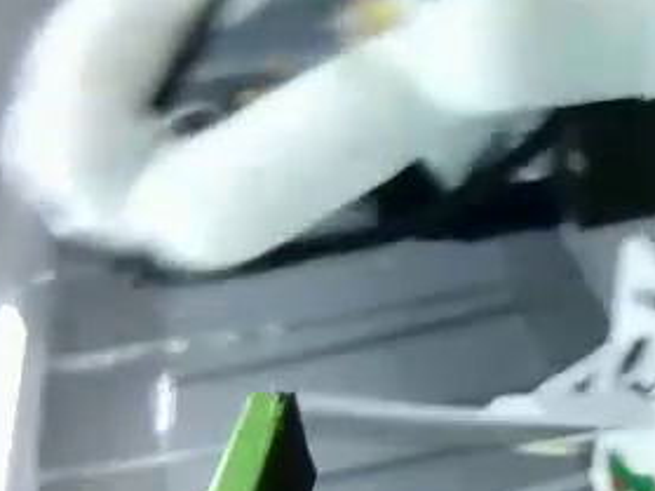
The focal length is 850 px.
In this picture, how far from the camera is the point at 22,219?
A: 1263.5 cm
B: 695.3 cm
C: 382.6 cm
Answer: C
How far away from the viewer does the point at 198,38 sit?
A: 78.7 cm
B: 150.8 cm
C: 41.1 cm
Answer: A
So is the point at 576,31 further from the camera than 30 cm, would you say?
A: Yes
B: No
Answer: A
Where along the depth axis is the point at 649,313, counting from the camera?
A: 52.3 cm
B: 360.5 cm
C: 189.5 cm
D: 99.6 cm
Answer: D
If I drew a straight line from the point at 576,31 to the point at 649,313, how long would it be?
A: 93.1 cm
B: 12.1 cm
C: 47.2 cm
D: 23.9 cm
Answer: C
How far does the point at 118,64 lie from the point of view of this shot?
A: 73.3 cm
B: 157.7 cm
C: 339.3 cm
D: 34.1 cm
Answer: A
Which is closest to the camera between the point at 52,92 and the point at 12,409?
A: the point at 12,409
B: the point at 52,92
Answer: B
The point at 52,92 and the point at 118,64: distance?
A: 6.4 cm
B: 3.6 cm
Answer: A
